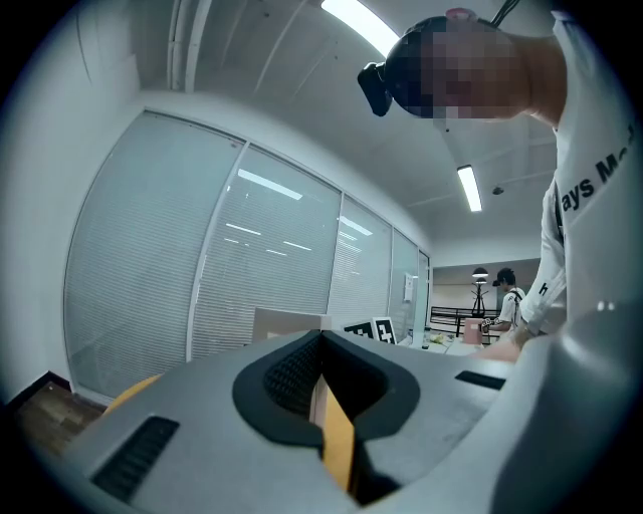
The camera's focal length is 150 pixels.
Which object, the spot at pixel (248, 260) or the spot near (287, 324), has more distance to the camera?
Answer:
The spot at pixel (248, 260).
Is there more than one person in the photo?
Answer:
Yes, one person is close by and another is in the background.
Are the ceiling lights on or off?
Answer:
The ceiling lights are on.
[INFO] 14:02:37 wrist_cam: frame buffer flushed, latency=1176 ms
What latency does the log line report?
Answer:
The log line reports a latency of 1176 ms.
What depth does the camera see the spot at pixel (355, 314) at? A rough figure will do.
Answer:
1.6 meters.
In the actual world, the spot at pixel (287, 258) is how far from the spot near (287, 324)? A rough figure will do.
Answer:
0.9 meters.
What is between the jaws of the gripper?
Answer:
A flat yellow and beige object
